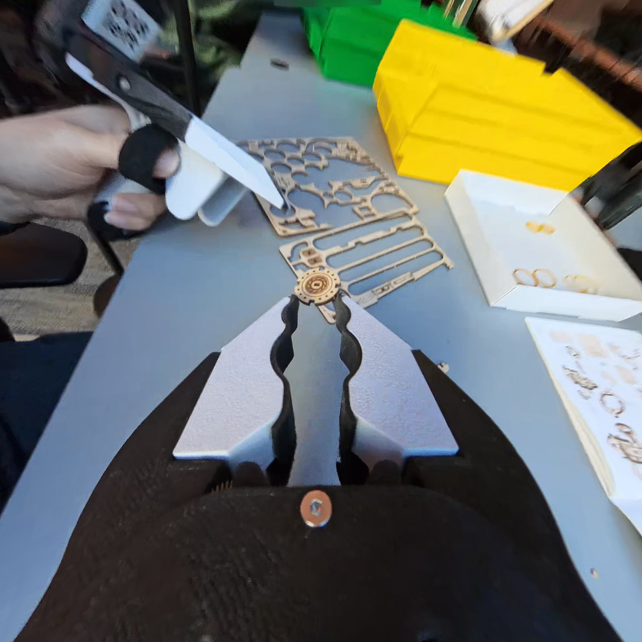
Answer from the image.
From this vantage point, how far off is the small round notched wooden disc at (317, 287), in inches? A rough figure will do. Approx. 6 inches
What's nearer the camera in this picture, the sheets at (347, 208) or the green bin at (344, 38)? The sheets
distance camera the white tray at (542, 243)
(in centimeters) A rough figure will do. Approx. 35 centimeters
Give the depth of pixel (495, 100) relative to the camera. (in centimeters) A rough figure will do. Approx. 29 centimeters
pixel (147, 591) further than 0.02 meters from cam Yes
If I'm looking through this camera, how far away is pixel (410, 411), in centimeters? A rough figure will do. Approx. 7 centimeters
